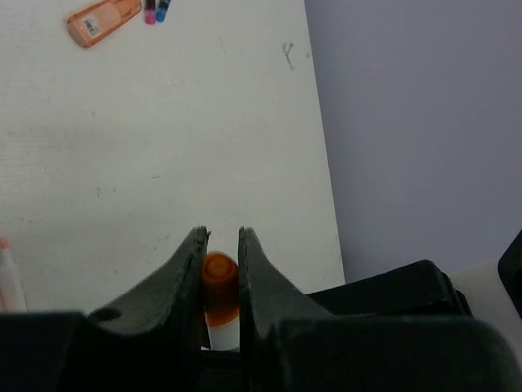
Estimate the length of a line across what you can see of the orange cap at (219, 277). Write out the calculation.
Physical span ≈ 2.3 cm
Edges: (218, 251), (222, 324)
Span in pixels = √((222 − 218)² + (324 − 251)²) = 73 px
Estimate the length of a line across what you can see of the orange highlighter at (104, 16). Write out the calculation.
Physical span ≈ 2.5 cm
Edges: (98, 3), (112, 31)
Span in pixels = √((112 − 98)² + (31 − 3)²) = 31 px
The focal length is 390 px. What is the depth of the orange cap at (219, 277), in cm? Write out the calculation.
Depth = focal length × physical span / span in pixels = 390 × 2.3 / 73 = 12.3 cm
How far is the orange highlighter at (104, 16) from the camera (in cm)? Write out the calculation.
Depth = focal length × physical span / span in pixels = 390 × 2.5 / 31 = 31.5 cm
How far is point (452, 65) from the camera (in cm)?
61.8
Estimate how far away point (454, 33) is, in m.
0.612
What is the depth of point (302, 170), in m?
0.605
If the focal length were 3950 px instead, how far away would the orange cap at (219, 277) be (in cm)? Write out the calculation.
Depth = focal length × physical span / span in pixels = 3950 × 2.3 / 73 = 124.5 cm
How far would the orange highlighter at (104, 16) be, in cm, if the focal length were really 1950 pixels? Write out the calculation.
Depth = focal length × physical span / span in pixels = 1950 × 2.5 / 31 = 157.3 cm
